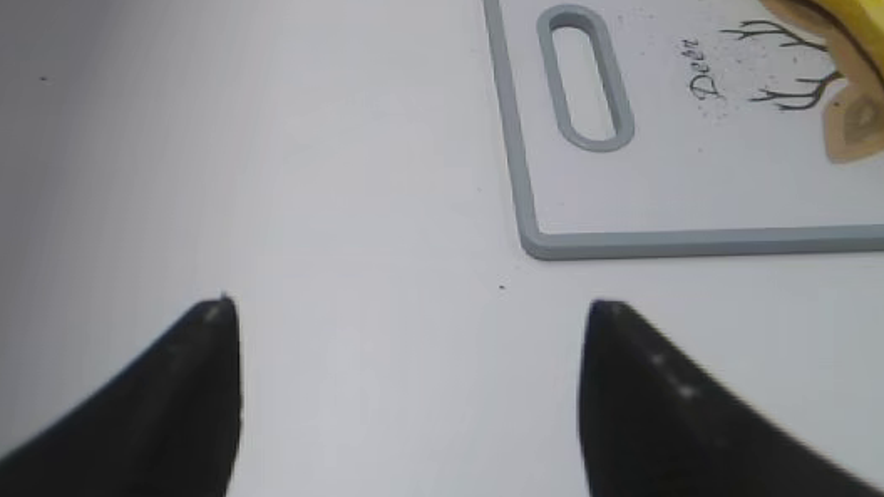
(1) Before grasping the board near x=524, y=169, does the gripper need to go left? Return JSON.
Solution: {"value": false}
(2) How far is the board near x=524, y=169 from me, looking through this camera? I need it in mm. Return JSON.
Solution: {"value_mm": 419}
